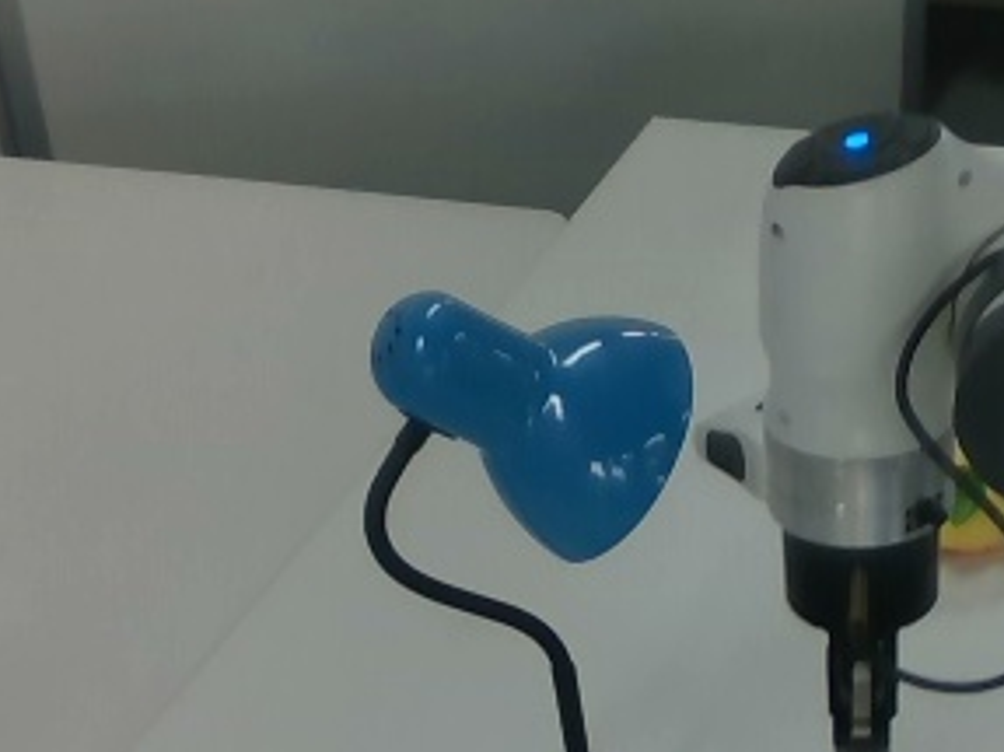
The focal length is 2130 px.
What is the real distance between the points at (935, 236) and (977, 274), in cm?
2.4
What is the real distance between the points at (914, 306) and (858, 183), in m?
0.059
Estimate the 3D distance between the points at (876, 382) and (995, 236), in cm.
7.7
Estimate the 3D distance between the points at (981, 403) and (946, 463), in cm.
11.7
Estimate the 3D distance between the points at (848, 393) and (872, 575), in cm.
9.8
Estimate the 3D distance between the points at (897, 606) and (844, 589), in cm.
2.7
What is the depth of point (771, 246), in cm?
89.0
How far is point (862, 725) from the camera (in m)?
1.000
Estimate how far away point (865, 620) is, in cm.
98.6
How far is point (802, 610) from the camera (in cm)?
100.0
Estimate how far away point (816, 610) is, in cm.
99.2
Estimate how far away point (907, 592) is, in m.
0.982
